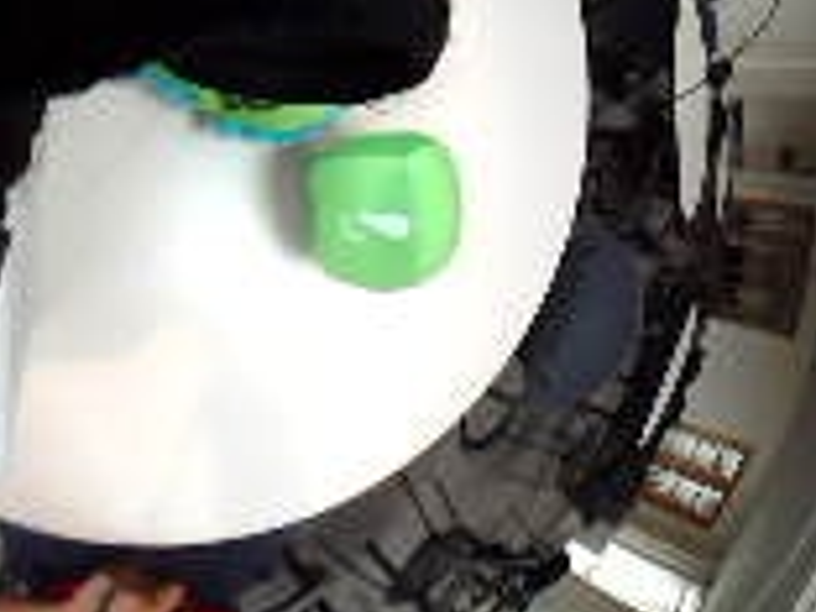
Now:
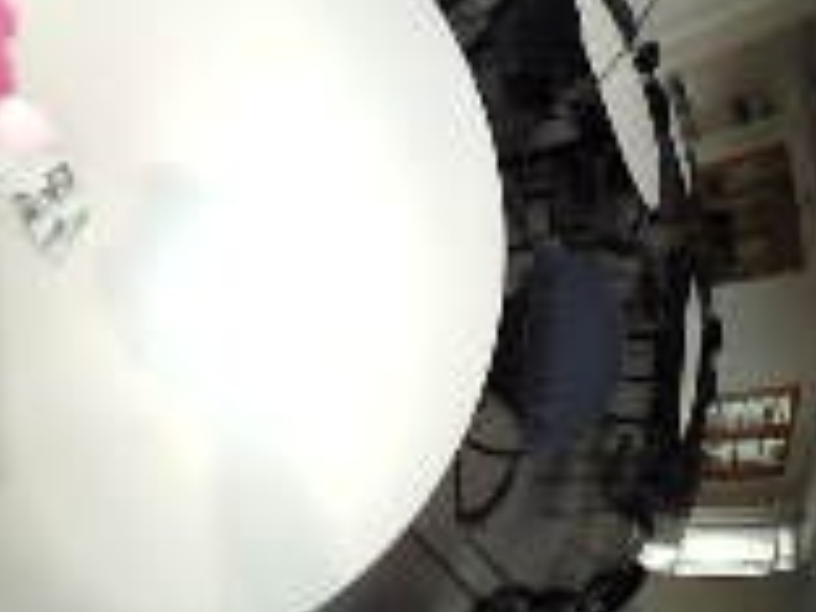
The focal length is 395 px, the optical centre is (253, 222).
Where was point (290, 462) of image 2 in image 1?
[376, 353]
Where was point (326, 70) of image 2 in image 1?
[479, 3]
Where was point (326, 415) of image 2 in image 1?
[413, 318]
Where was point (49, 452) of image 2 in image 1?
[177, 312]
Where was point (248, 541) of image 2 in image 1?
[326, 419]
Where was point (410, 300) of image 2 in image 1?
[497, 234]
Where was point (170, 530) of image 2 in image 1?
[267, 400]
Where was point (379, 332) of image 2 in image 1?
[469, 254]
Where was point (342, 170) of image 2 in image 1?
[474, 100]
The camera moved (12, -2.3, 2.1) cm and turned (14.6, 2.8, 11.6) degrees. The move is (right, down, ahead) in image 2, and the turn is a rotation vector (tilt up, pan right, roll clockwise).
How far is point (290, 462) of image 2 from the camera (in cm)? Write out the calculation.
Match in image 1: (376, 353)
Lens distortion: too large to triangulate
Estimated depth: about 36.2 cm
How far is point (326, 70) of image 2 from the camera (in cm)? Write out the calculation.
Match in image 1: (479, 3)
Lens distortion: too large to triangulate
Estimated depth: about 46.2 cm
